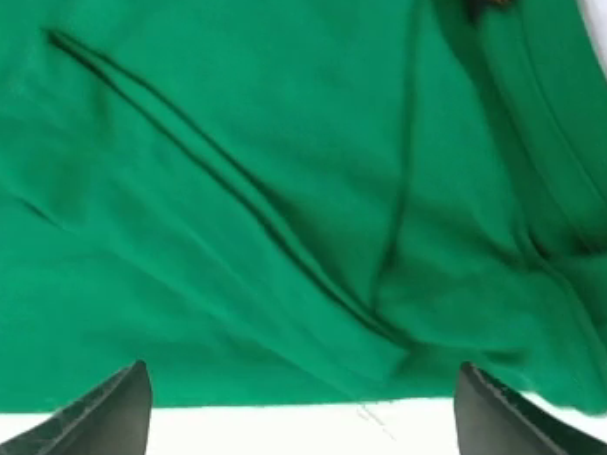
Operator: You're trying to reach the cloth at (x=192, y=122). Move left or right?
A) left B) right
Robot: A
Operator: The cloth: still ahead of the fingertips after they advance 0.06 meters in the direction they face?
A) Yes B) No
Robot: A
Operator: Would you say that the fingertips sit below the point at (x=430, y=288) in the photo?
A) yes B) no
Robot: A
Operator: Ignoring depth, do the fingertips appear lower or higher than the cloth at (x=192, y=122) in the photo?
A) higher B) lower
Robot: B
